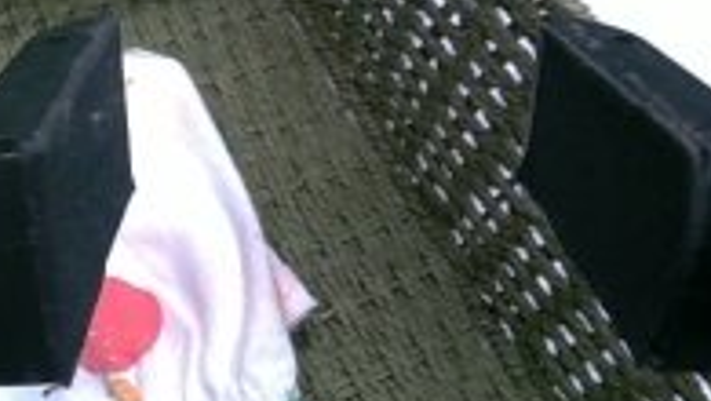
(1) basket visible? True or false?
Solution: true
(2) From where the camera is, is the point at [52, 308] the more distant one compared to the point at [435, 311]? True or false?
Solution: false
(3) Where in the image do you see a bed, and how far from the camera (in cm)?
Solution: There isn't a bed in this view.
